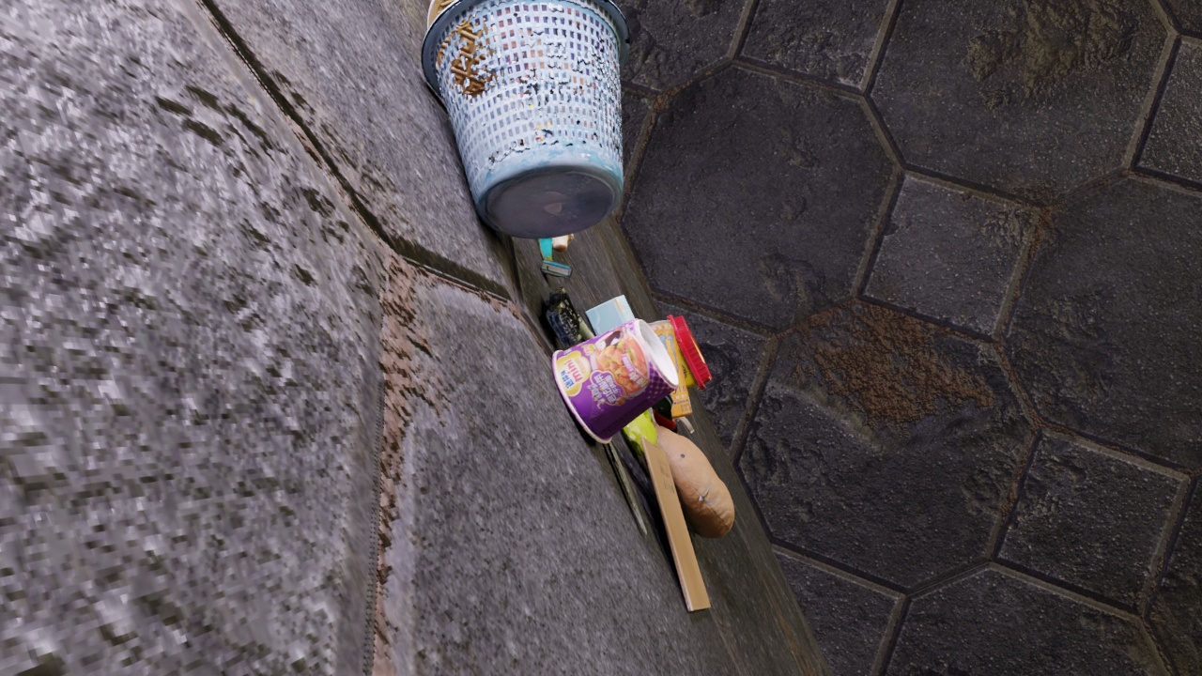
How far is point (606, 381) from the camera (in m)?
0.84
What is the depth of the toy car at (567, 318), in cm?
97.4
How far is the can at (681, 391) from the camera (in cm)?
129.2
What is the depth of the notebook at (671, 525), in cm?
106.1
